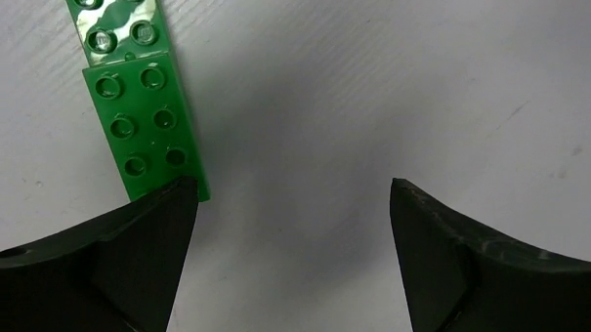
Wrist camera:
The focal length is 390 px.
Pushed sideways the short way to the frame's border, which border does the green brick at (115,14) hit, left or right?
left

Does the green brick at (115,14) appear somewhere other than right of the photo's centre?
yes

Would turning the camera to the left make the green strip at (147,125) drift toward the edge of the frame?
no

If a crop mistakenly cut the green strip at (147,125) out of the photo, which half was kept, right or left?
right

